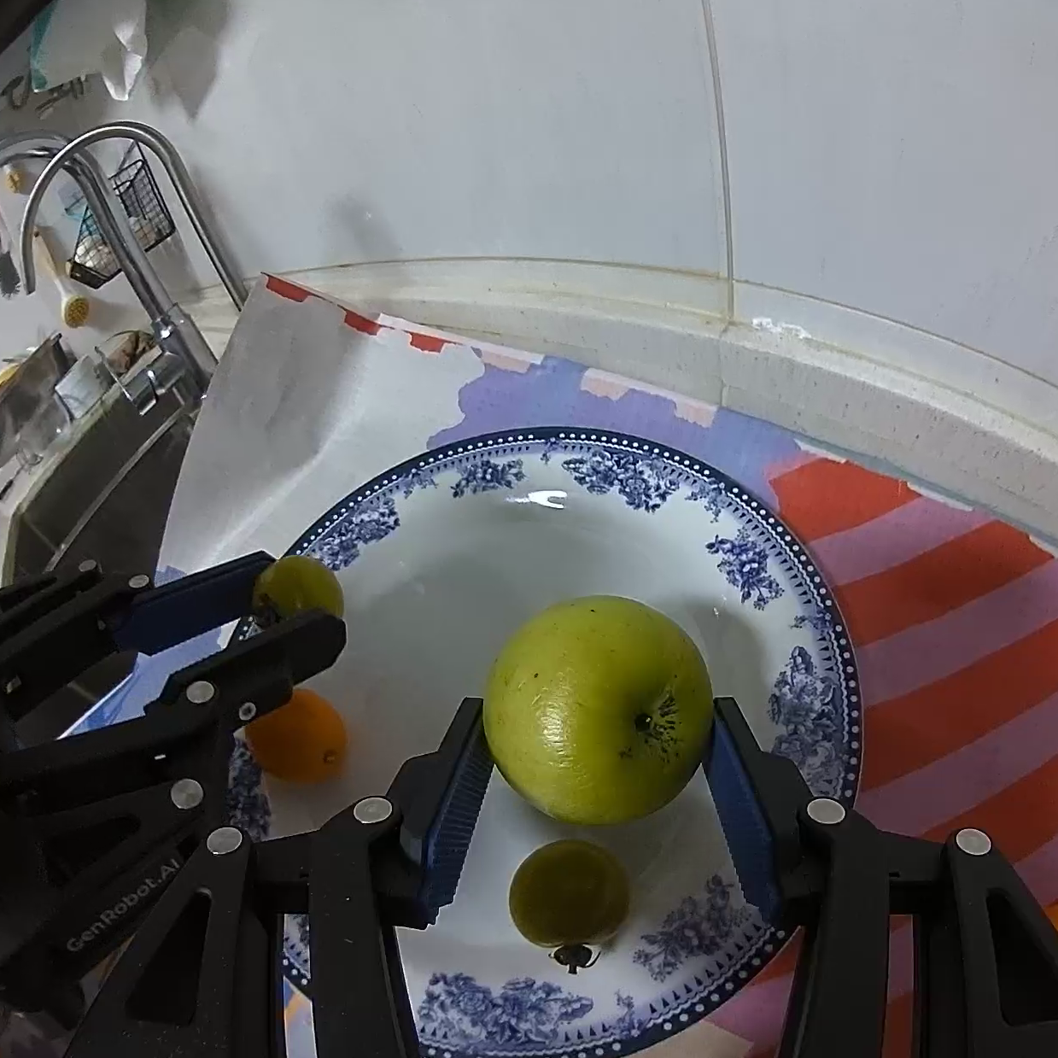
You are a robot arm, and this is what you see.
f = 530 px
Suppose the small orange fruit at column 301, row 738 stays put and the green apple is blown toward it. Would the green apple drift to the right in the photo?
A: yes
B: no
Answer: B
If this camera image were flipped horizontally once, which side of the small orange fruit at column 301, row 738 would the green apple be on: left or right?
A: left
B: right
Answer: A
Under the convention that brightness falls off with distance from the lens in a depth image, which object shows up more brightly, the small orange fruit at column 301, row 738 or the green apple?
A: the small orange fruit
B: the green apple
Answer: B
